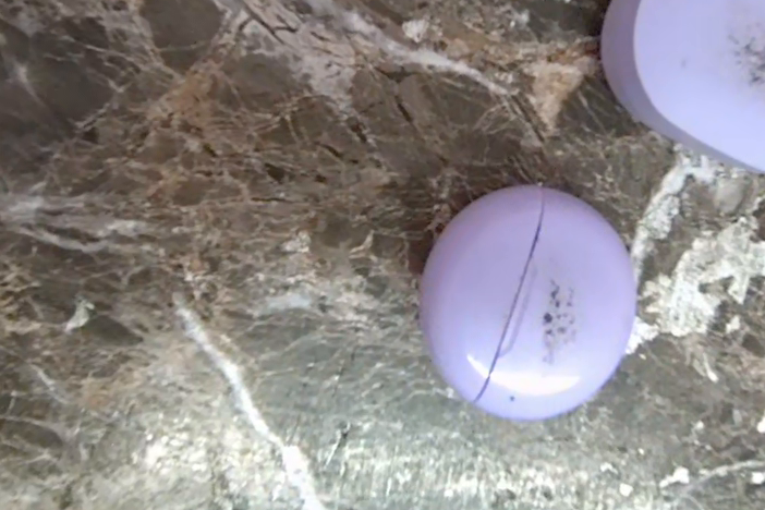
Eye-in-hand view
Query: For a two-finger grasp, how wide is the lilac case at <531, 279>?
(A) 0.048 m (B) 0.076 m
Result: A
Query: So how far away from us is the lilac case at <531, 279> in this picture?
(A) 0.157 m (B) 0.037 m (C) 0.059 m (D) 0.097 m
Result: A
